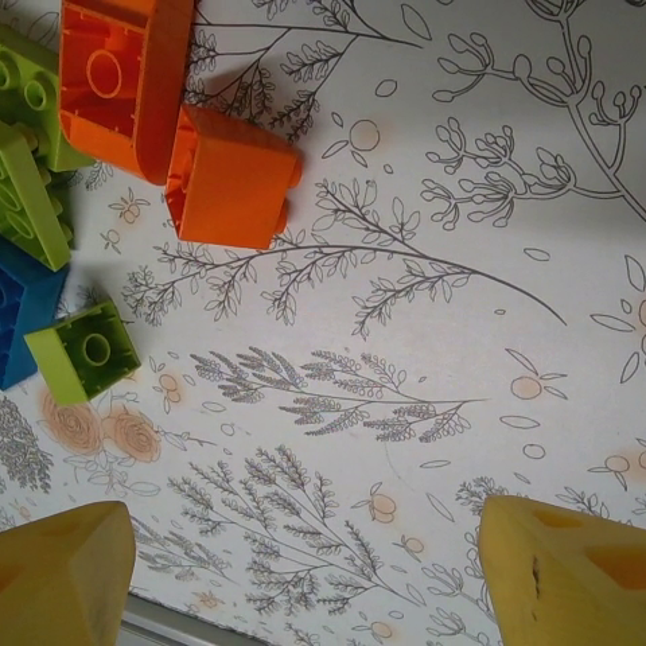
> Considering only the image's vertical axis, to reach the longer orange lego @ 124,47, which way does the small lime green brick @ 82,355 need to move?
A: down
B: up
B
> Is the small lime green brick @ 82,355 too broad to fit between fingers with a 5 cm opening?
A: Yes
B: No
B
